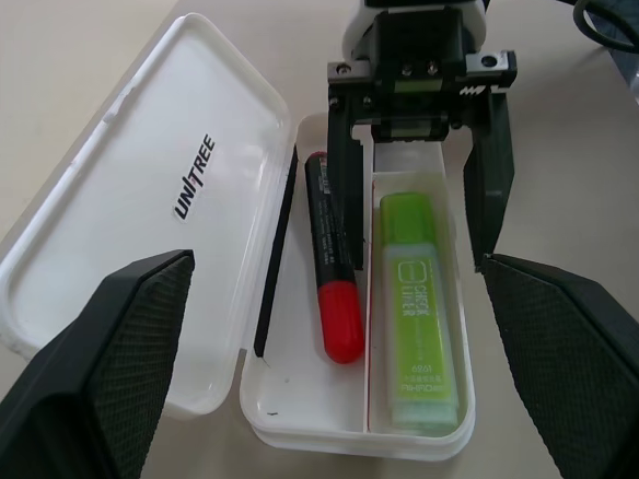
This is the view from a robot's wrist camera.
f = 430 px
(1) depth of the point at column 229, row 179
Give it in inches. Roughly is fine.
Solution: 8 in
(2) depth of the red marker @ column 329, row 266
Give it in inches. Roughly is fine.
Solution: 8 in
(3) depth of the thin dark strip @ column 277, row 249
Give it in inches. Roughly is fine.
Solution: 9 in
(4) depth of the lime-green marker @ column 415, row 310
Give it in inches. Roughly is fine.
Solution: 7 in
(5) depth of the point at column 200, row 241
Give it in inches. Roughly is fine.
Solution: 7 in
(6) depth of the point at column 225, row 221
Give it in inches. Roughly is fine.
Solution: 8 in
